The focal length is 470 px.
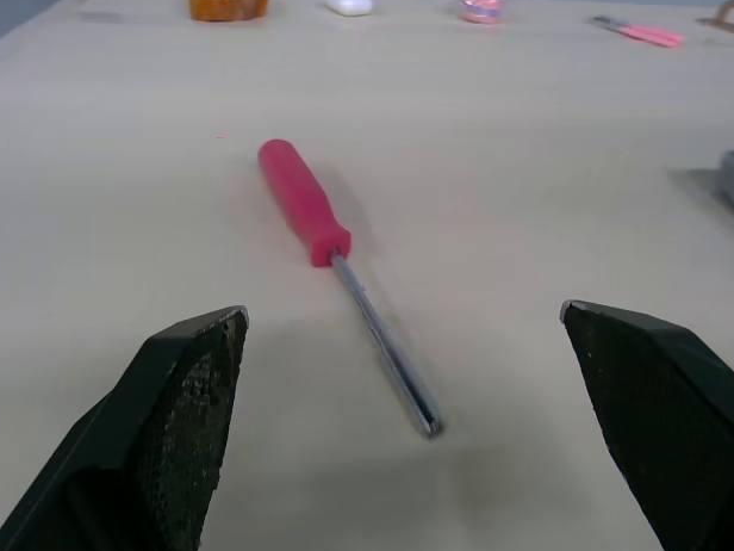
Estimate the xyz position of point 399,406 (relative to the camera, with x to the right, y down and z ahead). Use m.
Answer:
(0.010, 0.040, 0.144)

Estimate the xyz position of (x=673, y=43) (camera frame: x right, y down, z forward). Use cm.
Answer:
(35.8, -27.1, 53.7)

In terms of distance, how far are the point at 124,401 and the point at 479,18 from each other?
607mm

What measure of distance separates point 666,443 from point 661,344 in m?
0.015

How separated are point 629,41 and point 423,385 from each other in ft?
1.955

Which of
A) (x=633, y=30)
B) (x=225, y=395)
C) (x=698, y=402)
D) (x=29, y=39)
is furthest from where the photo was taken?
(x=633, y=30)

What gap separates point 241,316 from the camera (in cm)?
10.1

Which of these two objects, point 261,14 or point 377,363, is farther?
point 261,14

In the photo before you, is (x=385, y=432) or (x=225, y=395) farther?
(x=385, y=432)

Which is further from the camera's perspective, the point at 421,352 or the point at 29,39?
the point at 29,39

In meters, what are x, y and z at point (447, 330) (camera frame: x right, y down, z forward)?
(0.029, 0.020, 0.170)

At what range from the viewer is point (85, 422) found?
0.197 ft

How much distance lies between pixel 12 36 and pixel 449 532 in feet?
1.634

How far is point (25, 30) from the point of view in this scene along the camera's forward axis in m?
0.401

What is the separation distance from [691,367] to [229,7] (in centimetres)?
50.5

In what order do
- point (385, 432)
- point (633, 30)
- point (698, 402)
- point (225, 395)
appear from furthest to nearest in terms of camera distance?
point (633, 30) > point (385, 432) > point (225, 395) > point (698, 402)

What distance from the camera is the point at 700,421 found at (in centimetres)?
6.2

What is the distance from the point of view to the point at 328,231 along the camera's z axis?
0.192 meters

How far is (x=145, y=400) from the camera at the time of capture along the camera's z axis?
61 mm

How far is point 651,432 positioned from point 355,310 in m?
0.114

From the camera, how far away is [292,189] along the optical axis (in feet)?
0.688

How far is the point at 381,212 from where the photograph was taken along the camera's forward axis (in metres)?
0.226

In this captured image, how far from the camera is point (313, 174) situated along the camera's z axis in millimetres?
246
